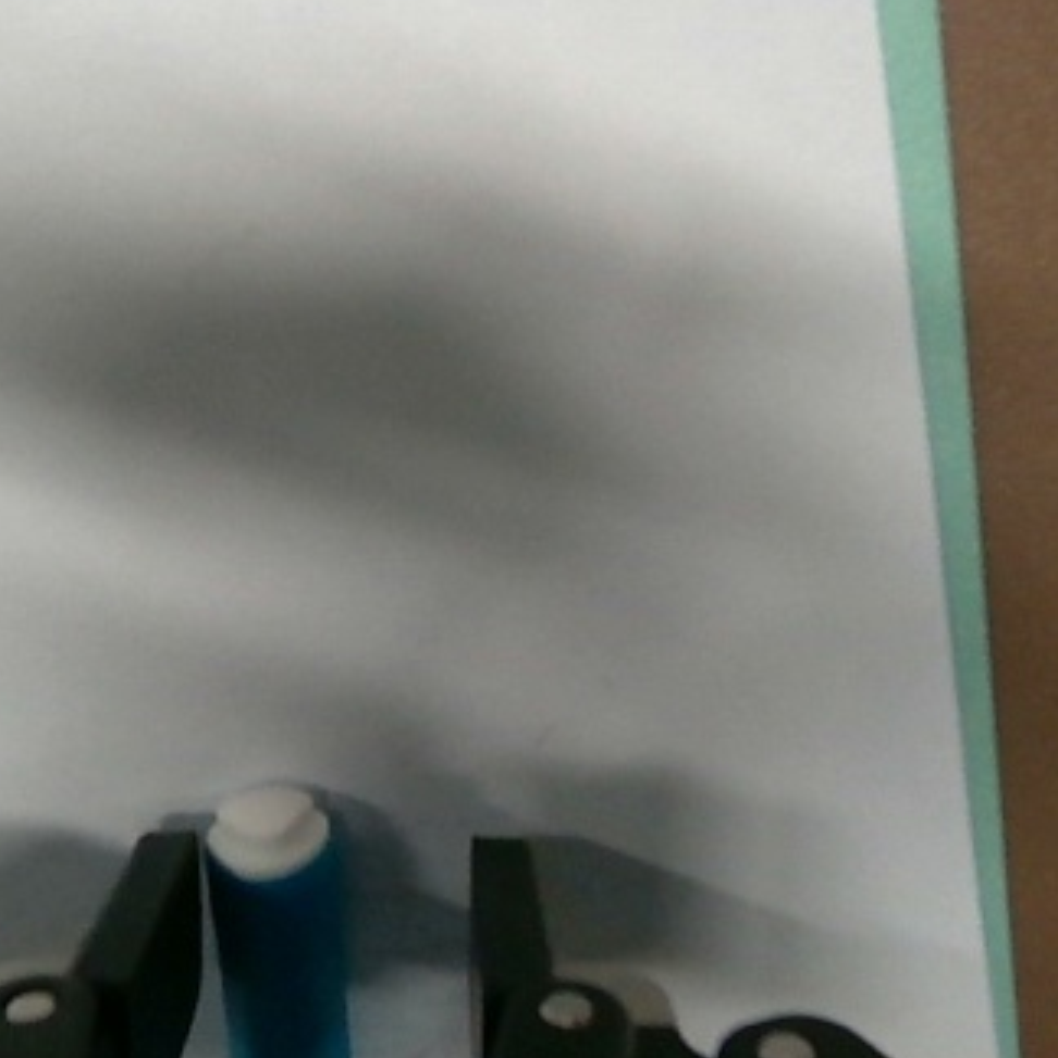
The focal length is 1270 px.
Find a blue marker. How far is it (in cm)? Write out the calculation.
Position in the image: (288, 1056)
Edges: (225, 1017), (346, 1010)
Size in pixels = √((346 − 225)² + (1017 − 1010)²) = 121 px
True size ≈ 1.5 cm
Depth = focal length × true size / size in pixels = 1270 × 1.5 / 121 = 15.7 cm
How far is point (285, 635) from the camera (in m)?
0.159
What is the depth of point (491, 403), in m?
0.153
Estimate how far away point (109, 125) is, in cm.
14.6
